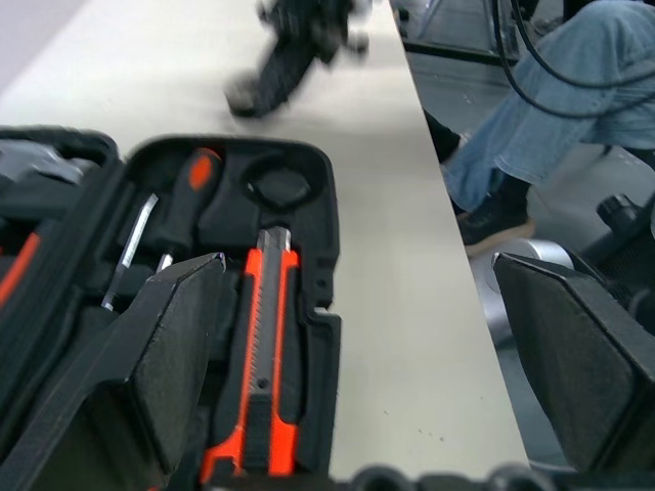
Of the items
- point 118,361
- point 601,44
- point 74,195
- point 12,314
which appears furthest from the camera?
point 601,44

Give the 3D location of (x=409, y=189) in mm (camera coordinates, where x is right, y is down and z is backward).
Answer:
(61, -43, -302)

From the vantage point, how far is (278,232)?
0.243 meters

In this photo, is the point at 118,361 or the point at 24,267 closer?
the point at 118,361

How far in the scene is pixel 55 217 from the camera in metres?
0.239

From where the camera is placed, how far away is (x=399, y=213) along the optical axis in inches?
11.23

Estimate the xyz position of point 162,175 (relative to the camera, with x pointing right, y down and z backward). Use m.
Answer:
(-0.115, -0.050, -0.279)

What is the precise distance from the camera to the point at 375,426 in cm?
19.4

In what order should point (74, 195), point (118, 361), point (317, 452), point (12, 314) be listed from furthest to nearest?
1. point (74, 195)
2. point (12, 314)
3. point (317, 452)
4. point (118, 361)

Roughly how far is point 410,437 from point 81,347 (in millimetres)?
160

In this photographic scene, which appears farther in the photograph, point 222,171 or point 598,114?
point 598,114

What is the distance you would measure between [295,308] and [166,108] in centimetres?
24.5

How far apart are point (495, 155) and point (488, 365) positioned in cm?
92.7

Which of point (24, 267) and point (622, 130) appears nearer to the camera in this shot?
point (24, 267)

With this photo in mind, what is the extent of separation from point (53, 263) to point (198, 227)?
0.076 meters

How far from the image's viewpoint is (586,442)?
0.069m

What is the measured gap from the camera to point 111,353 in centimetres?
6.2

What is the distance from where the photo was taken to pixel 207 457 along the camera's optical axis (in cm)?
16.5

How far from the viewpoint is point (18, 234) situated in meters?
0.240

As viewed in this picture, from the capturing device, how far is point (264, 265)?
0.730 feet

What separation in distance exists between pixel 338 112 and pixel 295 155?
0.101m

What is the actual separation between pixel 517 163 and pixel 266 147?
0.870 meters

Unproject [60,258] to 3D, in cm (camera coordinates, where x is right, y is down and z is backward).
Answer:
(-14.3, 0.6, -21.4)
